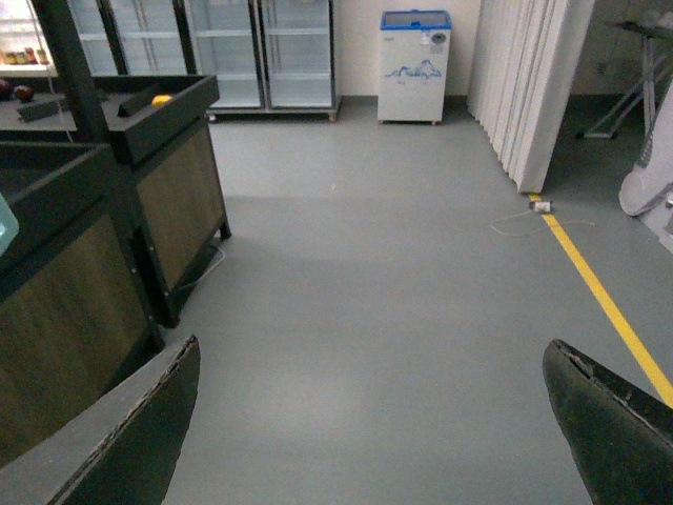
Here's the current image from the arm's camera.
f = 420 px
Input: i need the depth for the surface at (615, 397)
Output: Roughly 77 mm
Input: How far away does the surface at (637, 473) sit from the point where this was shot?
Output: Roughly 73 mm
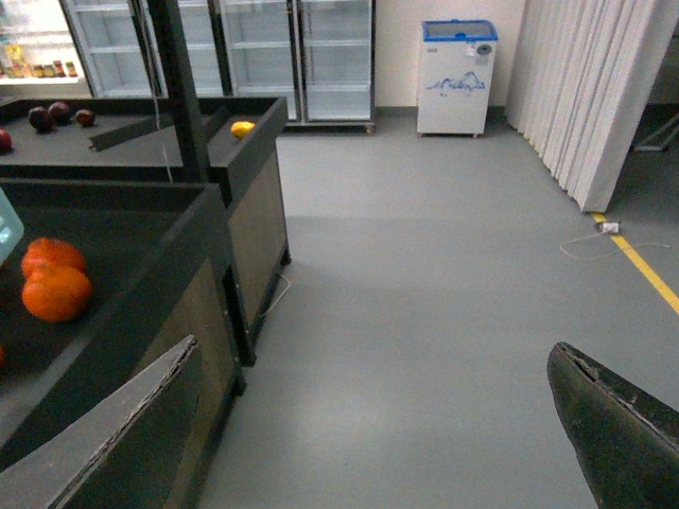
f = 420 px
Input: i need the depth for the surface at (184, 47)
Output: Roughly 885 mm
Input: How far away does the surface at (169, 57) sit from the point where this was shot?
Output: Roughly 866 mm
